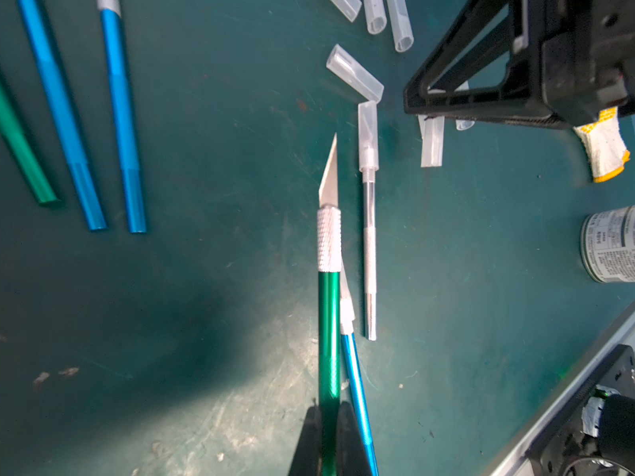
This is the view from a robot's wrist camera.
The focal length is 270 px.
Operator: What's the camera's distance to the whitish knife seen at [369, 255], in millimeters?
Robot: About 168 millimeters.
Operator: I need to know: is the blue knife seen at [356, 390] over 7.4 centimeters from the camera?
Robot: yes
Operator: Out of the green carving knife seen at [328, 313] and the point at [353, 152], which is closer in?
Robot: Should be the green carving knife seen at [328, 313].
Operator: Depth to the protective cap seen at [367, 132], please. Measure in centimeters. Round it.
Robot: 17 centimeters, roughly.
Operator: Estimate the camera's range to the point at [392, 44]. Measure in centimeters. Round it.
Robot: Around 19 centimeters.
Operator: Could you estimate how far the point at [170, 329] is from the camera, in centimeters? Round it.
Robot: The point at [170, 329] sits about 13 centimeters away.
